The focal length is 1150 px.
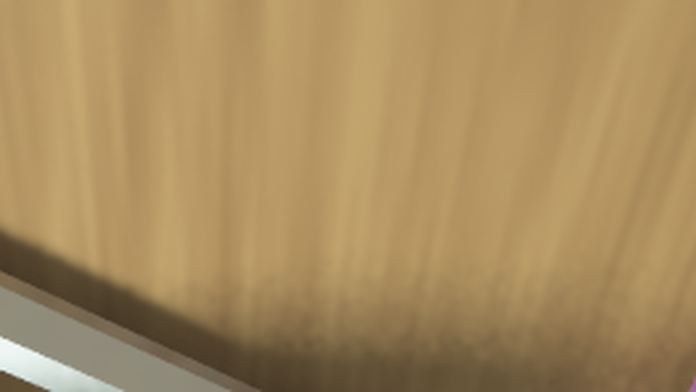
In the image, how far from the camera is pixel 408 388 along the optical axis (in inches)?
5.77

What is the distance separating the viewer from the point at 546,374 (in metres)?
0.146

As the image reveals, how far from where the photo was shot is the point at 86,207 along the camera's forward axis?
0.123m

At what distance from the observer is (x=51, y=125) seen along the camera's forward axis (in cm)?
11.5
